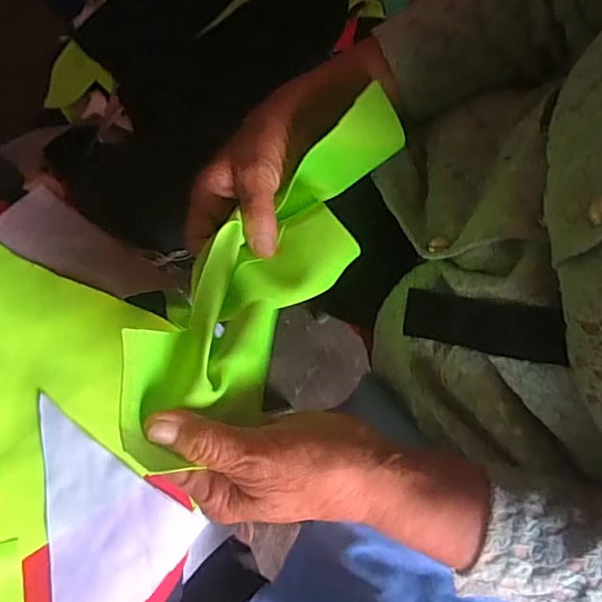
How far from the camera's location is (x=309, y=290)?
0.36 meters

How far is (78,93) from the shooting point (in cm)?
77.9

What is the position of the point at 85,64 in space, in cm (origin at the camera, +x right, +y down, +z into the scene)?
(-30.6, -33.6, 78.9)

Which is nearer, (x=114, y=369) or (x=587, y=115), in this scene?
(x=587, y=115)

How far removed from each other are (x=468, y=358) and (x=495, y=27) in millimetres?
217

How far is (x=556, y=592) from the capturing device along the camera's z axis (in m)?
0.28

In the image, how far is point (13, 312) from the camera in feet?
1.21

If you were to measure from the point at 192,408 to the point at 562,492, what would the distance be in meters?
0.22

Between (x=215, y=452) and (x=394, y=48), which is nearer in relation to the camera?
(x=215, y=452)

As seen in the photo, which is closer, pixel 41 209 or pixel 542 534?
pixel 542 534

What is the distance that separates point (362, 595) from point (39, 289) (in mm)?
309

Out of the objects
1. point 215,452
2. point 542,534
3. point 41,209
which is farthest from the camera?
point 41,209

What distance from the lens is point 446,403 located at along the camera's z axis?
381 millimetres

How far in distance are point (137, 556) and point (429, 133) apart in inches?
13.96

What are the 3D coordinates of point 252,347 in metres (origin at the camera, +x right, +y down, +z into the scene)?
(-0.026, 0.025, 0.296)

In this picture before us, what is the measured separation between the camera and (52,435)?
35.9 cm

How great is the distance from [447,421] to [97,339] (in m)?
0.24

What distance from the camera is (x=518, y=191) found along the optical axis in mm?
322

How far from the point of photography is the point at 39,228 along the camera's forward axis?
0.39 meters

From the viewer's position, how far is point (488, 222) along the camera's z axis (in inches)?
12.80

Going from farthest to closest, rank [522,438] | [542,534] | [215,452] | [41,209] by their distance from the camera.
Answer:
1. [41,209]
2. [522,438]
3. [542,534]
4. [215,452]

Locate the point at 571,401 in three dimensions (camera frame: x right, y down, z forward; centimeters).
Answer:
(15.3, 5.7, 31.4)
